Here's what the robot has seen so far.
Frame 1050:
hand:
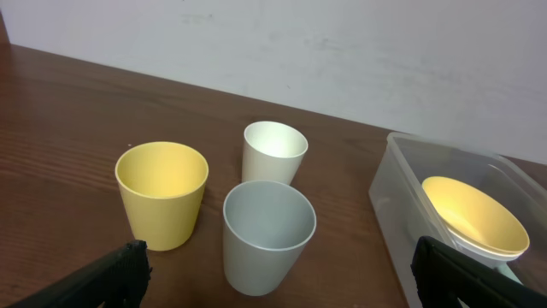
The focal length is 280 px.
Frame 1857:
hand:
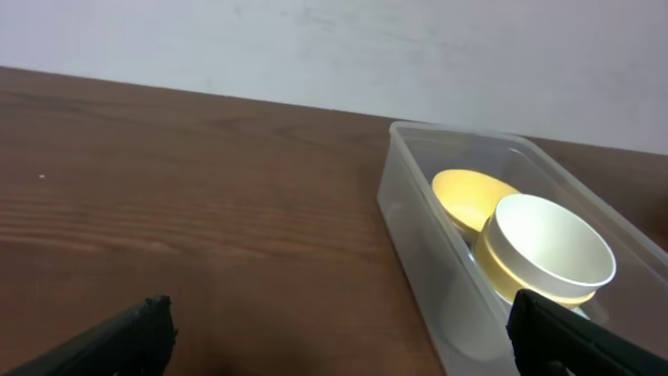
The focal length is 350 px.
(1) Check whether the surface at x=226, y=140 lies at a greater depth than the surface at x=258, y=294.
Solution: yes
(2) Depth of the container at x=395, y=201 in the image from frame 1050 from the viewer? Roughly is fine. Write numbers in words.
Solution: thirteen inches
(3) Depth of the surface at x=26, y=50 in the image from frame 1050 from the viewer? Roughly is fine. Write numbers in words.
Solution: twenty-two inches
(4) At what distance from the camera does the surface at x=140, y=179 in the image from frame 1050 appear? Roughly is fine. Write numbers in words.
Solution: eleven inches
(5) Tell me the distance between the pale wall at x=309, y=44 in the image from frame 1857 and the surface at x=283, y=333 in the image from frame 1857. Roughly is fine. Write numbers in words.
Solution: seventeen inches
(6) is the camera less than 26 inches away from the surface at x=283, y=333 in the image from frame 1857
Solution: yes
